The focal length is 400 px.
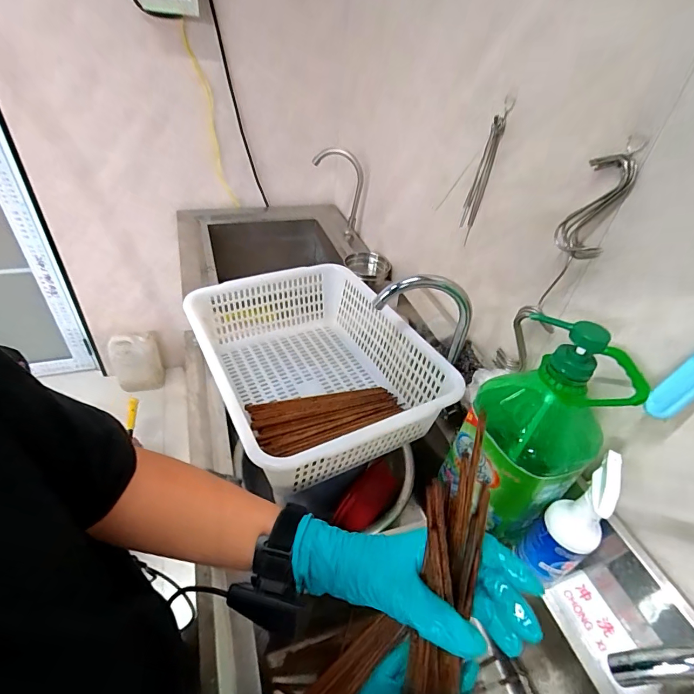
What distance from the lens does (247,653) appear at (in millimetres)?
507

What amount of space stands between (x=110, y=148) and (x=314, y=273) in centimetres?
85.2

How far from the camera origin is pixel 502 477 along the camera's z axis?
0.54 metres

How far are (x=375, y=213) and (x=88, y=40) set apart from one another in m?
0.91

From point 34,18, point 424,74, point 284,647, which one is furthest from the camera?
point 34,18

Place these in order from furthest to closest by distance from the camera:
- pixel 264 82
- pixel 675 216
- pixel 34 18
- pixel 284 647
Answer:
1. pixel 264 82
2. pixel 34 18
3. pixel 284 647
4. pixel 675 216

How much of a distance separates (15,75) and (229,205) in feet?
2.09

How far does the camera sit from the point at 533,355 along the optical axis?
0.70 m

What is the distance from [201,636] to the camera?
50.7 centimetres

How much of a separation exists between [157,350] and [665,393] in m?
1.79

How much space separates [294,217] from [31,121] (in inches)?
31.73

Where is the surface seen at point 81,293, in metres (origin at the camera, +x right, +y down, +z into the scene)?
(-0.989, -0.198, 1.495)

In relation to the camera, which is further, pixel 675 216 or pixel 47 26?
pixel 47 26

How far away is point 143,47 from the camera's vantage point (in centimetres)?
110.4

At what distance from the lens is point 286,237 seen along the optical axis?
1.50 metres

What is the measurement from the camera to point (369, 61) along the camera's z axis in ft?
3.35

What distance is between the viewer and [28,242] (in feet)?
4.47

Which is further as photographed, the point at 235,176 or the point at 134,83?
the point at 235,176

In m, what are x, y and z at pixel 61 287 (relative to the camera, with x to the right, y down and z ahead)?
(-1.042, -0.218, 1.469)

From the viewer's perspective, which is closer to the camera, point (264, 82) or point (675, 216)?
point (675, 216)

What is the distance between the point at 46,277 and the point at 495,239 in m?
1.52

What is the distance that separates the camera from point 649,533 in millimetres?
554

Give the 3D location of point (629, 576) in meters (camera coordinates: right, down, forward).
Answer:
(0.386, 0.314, 0.549)
